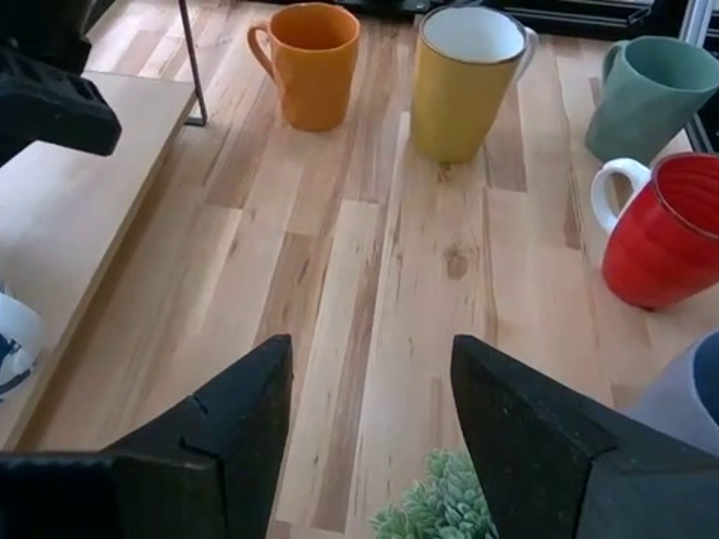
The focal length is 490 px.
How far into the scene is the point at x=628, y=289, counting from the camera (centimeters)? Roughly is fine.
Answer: 40
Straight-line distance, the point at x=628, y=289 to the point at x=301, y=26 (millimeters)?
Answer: 388
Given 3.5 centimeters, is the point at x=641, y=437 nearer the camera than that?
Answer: No.
